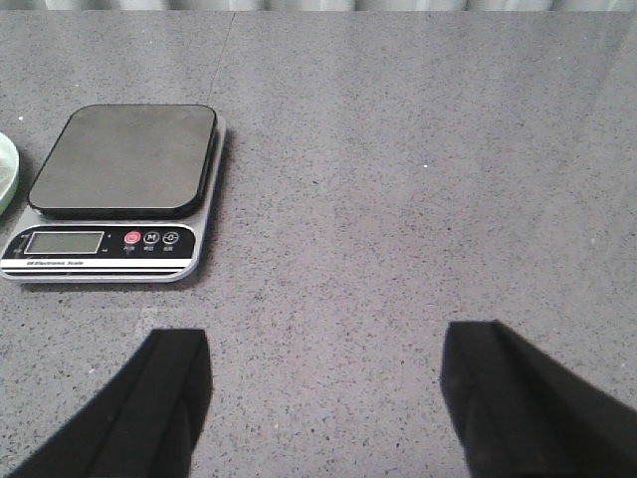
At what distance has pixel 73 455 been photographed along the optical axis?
83mm

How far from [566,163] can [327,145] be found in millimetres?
229

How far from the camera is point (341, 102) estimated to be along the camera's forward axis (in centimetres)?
54.4

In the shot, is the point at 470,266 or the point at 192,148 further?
the point at 192,148

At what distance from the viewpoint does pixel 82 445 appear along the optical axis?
86mm

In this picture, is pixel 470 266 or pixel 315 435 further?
pixel 470 266

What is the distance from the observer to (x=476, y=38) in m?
0.641

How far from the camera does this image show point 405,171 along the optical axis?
463mm

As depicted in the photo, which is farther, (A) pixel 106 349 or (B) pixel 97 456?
(A) pixel 106 349

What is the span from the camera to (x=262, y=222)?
41.9 cm

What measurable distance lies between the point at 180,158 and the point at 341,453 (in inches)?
10.48

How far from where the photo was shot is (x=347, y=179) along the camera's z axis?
17.94 inches

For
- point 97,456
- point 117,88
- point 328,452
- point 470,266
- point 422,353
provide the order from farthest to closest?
point 117,88
point 470,266
point 422,353
point 328,452
point 97,456

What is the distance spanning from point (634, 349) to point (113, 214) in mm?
390

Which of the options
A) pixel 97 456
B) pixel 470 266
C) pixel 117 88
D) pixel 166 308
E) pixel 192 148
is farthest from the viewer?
pixel 117 88

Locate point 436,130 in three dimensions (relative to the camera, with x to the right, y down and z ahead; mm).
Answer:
(125, -99, 507)

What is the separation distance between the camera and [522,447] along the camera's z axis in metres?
0.075

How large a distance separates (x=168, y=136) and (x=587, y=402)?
418 millimetres

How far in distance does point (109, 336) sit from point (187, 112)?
0.222 m

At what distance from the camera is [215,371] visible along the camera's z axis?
1.073 feet

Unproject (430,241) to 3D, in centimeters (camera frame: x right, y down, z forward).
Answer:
(9.5, 1.2, 40.4)

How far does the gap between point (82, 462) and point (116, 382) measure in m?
0.022

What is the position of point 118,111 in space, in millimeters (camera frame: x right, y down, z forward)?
(-186, -110, 467)
